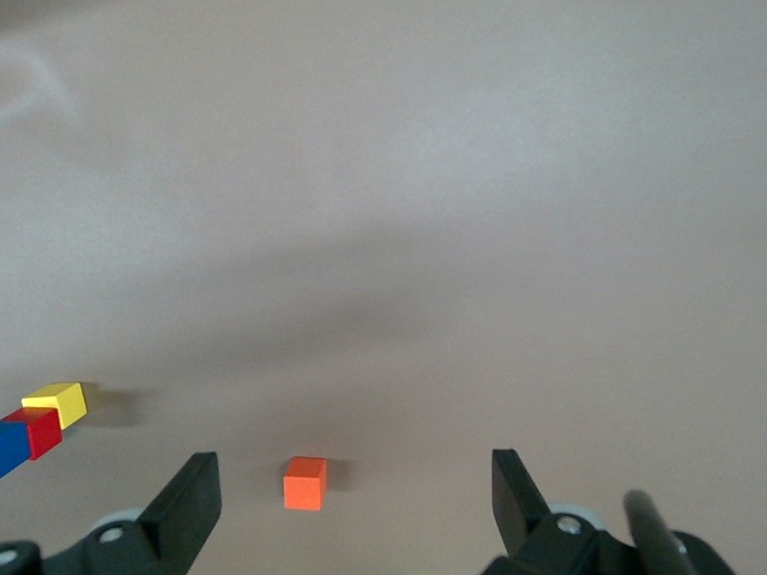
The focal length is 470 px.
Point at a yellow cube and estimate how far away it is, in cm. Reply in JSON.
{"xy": [62, 395], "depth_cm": 62.8}
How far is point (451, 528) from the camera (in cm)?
68.0
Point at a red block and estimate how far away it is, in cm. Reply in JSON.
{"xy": [43, 430], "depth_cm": 59.3}
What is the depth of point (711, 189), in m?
0.560
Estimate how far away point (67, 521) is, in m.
0.714
